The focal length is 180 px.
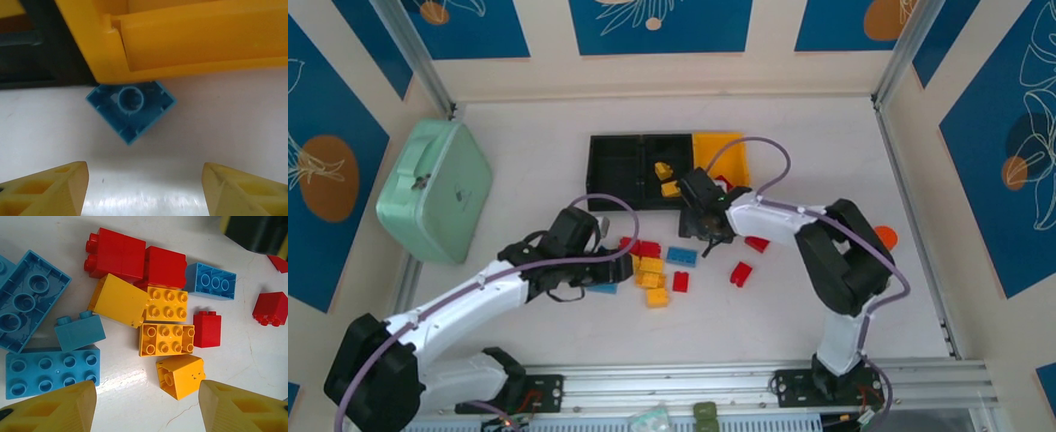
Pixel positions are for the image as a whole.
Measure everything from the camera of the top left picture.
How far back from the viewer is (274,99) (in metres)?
0.095

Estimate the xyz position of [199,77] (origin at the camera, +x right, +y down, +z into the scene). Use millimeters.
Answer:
(32, -17, 99)

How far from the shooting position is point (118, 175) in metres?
0.109

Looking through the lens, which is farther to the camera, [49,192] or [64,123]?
[64,123]

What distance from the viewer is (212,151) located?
0.331 feet

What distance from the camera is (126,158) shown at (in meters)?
0.108

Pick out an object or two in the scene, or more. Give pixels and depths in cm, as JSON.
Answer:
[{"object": "upturned blue brick", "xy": [131, 108], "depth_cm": 9.6}, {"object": "yellow-orange container", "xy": [180, 40], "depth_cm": 6.1}]

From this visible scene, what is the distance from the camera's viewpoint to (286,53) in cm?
6.3

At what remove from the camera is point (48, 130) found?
0.113 metres

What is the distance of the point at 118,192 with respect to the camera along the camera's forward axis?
0.361 ft

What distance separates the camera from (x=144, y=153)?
0.106 m

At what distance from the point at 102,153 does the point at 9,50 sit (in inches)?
2.80

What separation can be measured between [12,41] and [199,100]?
0.091 meters

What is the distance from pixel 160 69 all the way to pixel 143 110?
31mm

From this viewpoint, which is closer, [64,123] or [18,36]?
[18,36]

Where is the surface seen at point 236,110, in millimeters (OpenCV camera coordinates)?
(52, 2, 98)

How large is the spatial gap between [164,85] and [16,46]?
71 mm
